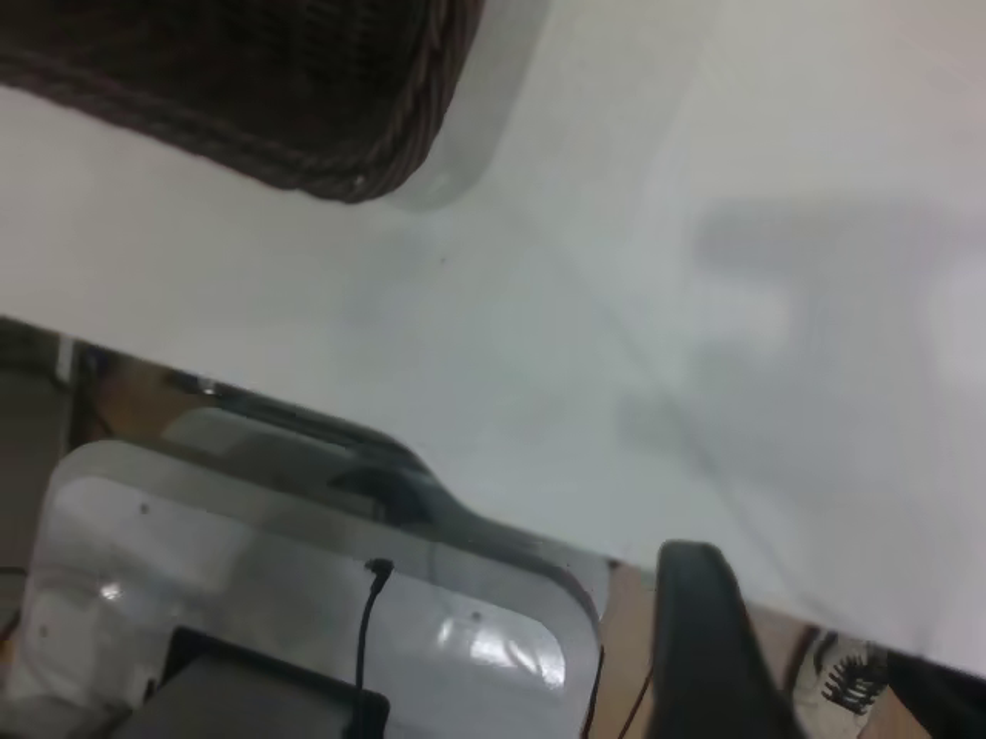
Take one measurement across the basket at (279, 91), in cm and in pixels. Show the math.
True size ≈ 14.2 cm
Edges: (54, 101), (450, 101)
Size in pixels = 450 − 54 = 396 px
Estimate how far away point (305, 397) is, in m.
0.435
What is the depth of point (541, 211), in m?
0.402
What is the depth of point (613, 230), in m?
0.398
